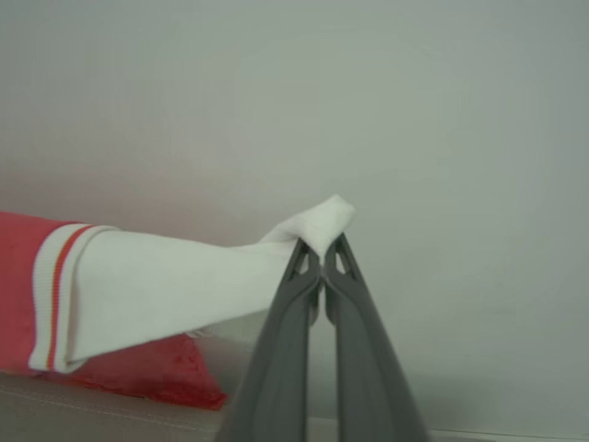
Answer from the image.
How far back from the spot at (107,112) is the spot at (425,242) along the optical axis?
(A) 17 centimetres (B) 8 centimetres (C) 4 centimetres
C
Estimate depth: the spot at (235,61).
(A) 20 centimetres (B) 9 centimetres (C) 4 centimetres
A
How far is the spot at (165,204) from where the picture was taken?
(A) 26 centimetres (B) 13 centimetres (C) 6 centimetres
A
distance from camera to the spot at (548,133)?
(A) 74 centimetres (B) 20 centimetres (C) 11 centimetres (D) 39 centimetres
B
